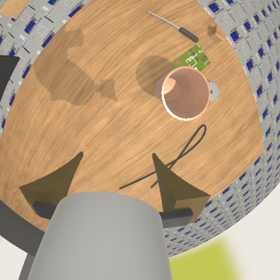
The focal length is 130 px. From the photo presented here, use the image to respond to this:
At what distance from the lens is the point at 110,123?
279 mm

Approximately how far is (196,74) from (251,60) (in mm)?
1699

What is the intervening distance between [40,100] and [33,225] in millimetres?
737

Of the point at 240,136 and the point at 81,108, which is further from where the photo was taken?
the point at 240,136

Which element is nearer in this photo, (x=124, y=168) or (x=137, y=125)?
(x=137, y=125)

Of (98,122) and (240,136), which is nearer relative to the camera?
(98,122)

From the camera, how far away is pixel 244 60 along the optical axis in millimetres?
978

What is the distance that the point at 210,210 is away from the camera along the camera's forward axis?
1.990m

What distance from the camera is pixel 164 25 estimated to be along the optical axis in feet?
0.656

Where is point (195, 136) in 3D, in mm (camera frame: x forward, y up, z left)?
(313, 8, -138)

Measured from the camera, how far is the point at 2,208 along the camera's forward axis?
0.358 m

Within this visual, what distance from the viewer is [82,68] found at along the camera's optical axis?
22.2 cm

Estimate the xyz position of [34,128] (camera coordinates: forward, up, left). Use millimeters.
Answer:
(259, 31, 266)

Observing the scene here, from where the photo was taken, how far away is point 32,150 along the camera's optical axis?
11.17 inches

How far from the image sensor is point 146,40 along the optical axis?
213 millimetres

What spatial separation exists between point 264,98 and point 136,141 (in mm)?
2011

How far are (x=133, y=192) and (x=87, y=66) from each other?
0.351 metres
